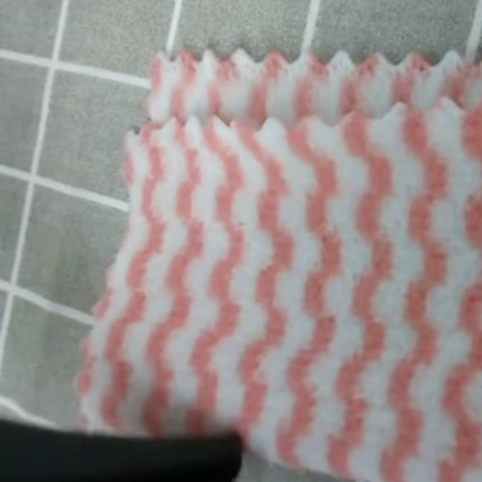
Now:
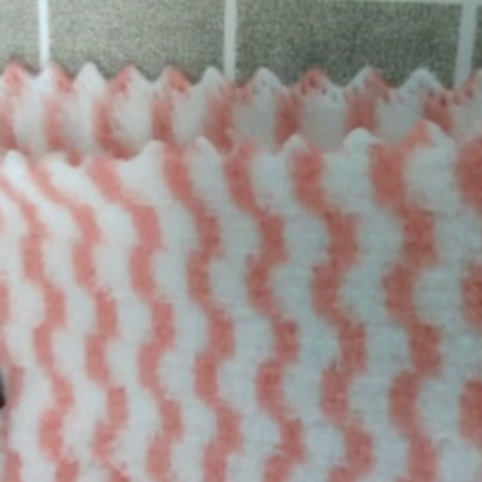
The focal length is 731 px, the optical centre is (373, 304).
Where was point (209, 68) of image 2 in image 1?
[450, 51]
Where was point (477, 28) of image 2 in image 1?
out of view
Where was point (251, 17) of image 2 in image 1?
out of view
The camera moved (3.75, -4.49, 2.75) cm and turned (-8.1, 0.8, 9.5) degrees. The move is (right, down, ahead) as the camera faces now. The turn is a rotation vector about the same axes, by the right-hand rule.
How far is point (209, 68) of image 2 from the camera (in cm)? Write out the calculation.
Match in image 1: (450, 51)
Lens distortion: small
Without the rotation = (450, 51) rotated by (8.1, -0.8, -9.5) degrees = (390, -80)
Disparity in x = 390 - 209 = 181 px
Pixels from centre = 390 - 373 = 17 px
Depth = (focal length * move right - pixels from centre * move ahead) / disparity = (731 * 3.75 - 17 * 2.75) / 181 = (2741.25 - 46.75) / 181 = 2694.5 / 181 = 14.9 cm
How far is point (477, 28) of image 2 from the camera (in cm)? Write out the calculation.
Match in image 1: out of view, so can't triangulate
Depth by eye ~ 12.6 cm
